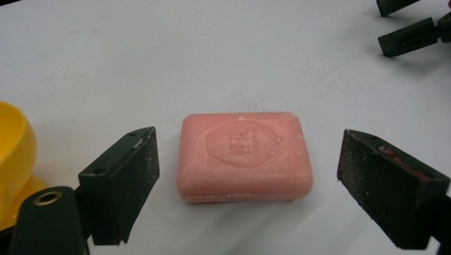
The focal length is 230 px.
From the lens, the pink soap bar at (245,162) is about 12.7 cm away.
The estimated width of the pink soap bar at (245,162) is 5.2 cm.
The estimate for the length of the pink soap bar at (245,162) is 7.3 cm.
